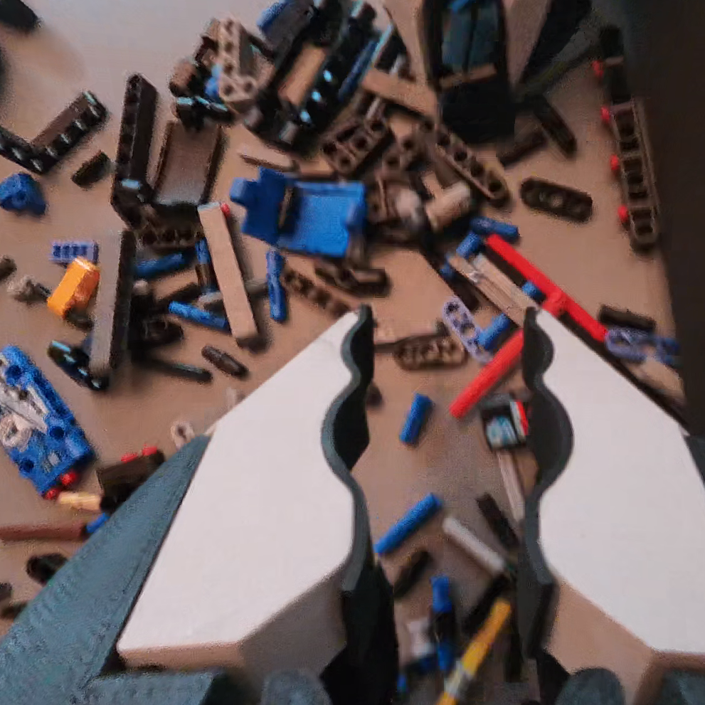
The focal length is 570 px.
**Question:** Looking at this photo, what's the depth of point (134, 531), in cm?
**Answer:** 8.1cm

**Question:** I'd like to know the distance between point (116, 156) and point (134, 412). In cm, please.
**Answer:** 9.7cm

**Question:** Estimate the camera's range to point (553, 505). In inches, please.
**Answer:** 3.0in

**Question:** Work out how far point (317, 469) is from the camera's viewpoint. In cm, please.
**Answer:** 8.8cm

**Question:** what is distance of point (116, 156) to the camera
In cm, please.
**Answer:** 23.7cm

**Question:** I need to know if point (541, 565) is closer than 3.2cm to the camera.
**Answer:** nope

